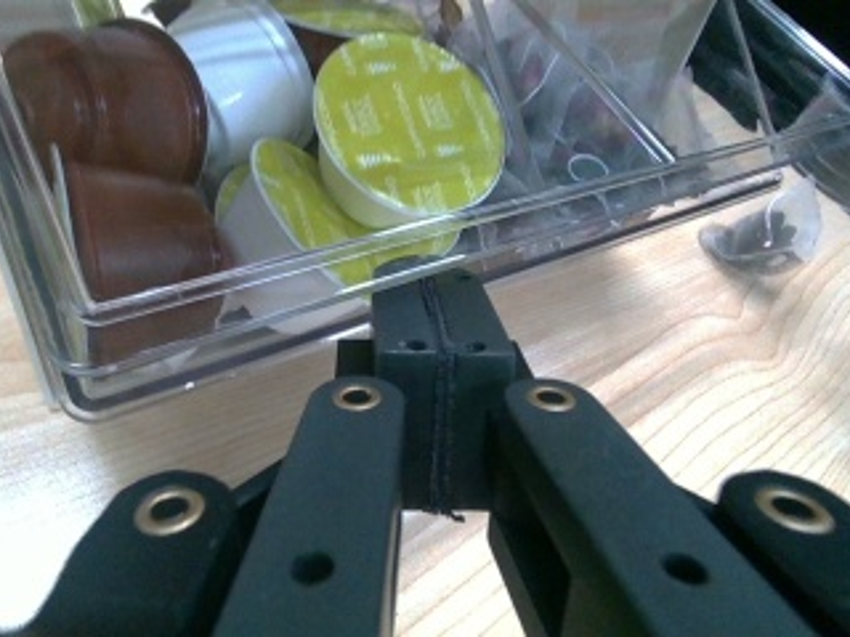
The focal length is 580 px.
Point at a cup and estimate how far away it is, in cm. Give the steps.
Pixel: (232, 33)
Edge pixels: (207, 89), (307, 61)
Apparent span = √((307 − 207)² + (89 − 61)²) = 104 px
Physical span ≈ 2.7 cm
Distance from the camera = focal length × physical span / apparent span = 580 × 2.7 / 104 = 15.1 cm
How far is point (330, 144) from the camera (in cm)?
13.9
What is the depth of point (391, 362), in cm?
8.9
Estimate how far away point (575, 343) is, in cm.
25.2
